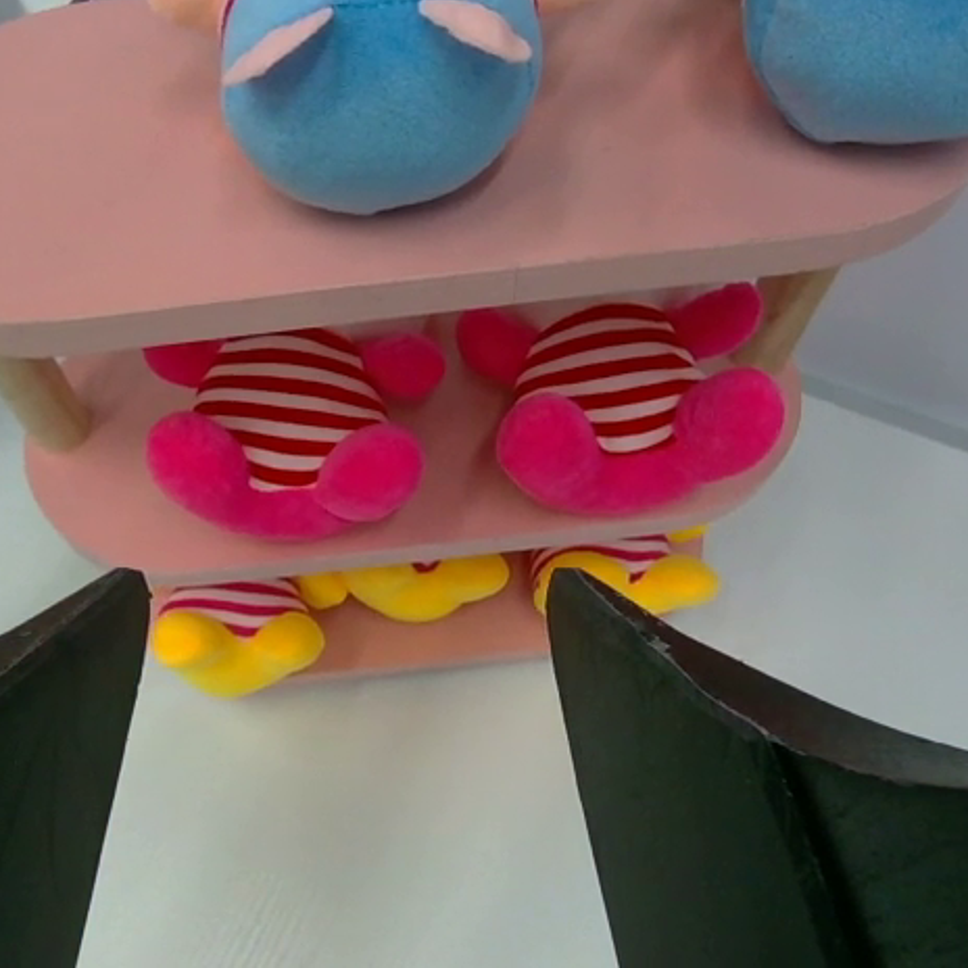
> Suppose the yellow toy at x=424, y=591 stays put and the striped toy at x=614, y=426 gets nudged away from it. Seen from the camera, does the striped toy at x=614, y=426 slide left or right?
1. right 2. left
1
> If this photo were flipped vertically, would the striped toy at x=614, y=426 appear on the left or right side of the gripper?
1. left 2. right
2
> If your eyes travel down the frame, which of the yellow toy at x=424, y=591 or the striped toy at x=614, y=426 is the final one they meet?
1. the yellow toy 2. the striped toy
1
